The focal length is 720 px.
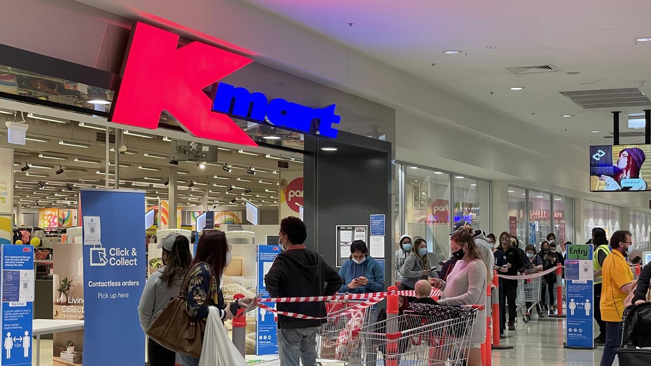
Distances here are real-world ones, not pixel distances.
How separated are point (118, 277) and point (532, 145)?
11869 mm

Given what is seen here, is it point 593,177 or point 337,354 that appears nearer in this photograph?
point 337,354

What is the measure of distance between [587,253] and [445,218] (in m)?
4.48

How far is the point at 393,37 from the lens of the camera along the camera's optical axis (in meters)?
8.58

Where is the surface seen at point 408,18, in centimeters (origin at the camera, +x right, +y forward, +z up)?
(90, 777, 179)

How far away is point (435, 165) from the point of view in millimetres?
13805

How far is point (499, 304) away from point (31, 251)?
29.8 feet

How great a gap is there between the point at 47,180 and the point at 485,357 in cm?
1172

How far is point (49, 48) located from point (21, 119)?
4319 millimetres

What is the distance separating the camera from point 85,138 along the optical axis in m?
10.2

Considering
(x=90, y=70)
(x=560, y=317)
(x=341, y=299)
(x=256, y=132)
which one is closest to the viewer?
(x=90, y=70)

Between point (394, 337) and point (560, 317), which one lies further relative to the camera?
point (560, 317)

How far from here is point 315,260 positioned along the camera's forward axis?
226 inches

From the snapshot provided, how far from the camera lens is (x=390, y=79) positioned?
10.2m

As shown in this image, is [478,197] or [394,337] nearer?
[394,337]

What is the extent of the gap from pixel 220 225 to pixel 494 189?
796 cm

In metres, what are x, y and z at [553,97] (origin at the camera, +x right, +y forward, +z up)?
(3.92, 12.33, 1.47)

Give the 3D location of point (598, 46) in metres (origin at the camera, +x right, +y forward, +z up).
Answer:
(3.40, 8.90, 1.70)

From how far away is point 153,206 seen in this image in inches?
697

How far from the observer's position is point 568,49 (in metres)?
9.02

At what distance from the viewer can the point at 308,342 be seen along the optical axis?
5738mm

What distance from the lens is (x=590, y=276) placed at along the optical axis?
1064 cm

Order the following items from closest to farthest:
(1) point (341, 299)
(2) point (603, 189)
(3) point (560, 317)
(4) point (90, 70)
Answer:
(4) point (90, 70)
(1) point (341, 299)
(2) point (603, 189)
(3) point (560, 317)
